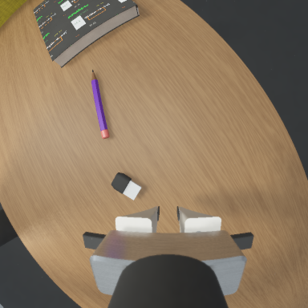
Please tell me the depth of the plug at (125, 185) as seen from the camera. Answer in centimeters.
19.7 cm
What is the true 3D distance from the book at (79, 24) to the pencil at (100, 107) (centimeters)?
15.1 cm
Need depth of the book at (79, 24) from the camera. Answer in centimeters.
18.3 cm
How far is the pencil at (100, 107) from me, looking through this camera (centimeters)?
20.1 cm
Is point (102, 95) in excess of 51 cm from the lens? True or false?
False
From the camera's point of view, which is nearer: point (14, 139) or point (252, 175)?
Point (252, 175)
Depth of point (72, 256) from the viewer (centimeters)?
22.2 cm
